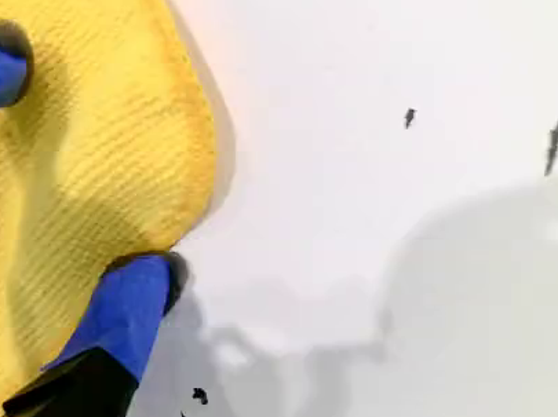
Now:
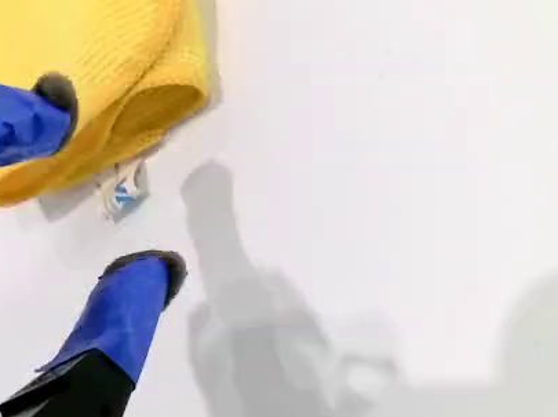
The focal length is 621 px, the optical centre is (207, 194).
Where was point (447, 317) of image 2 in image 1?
out of view
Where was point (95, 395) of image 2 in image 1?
on the gripper
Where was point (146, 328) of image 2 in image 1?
on the gripper
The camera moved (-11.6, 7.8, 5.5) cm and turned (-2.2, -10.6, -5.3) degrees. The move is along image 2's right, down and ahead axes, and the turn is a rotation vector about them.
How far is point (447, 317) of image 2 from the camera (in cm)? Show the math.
Same point in image 1: out of view, so can't triangulate
Depth ~ 16.2 cm
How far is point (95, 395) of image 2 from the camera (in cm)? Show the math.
Same point in image 1: it moves with the camera, so can't triangulate
Depth ~ 9.3 cm
